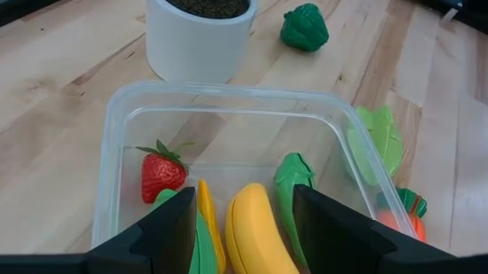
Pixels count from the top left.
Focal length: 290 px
What vertical jog, in the tool frame, puts the fingertips in line with the container located at 197,43 (cm)? Reply in plain English. -> The container located at 197,43 is 5.6 centimetres up.
The container located at 197,43 - right of the hand or not? (yes/no) -> no
is the strawberry on the gripper's right side
(yes/no) -> no
Quick check: fingertips to the container located at 197,43, along the approach axis, how far (cm)? Reply in plain English. -> Around 14.9 centimetres forward.
Tool tip moves 10 centimetres along its heading. Still short of the strawberry afterwards? (yes/no) -> no
